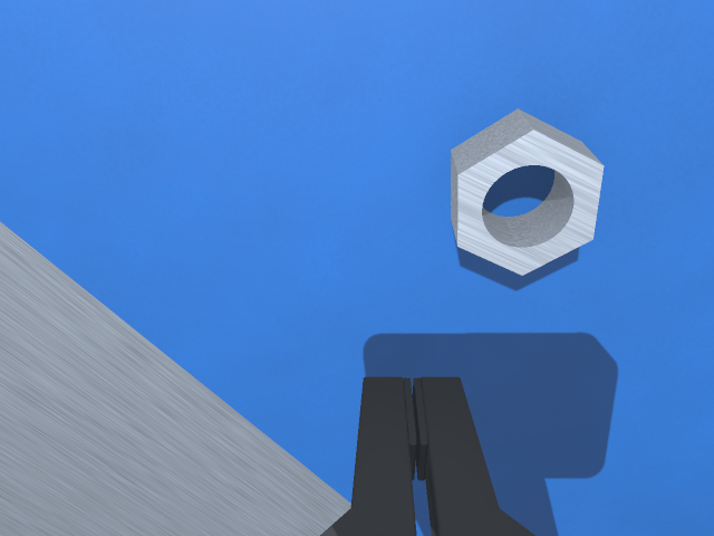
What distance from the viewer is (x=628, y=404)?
0.487 ft

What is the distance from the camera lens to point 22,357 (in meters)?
0.152

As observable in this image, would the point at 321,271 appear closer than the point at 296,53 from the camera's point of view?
No

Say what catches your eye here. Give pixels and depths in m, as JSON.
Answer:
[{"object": "nut", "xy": [534, 227], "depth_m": 0.116}]

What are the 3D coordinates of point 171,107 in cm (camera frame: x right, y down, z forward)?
(-3.7, -3.2, 11.3)

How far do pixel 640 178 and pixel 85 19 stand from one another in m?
0.112

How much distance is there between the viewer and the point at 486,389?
14.7 centimetres

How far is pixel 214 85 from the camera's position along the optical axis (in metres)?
0.111

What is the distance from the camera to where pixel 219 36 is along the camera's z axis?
106 millimetres

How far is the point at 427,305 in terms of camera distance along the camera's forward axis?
13.5 cm

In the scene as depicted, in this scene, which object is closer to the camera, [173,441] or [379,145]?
[379,145]

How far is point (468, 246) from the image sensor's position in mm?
111

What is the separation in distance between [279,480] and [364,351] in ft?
0.192

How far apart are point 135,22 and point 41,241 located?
2.18 inches

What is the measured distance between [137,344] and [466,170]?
3.78 inches

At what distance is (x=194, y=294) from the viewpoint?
0.136 meters

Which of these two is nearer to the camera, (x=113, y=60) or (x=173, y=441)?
(x=113, y=60)

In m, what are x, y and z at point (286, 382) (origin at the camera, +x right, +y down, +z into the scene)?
(-0.018, 0.030, 0.149)
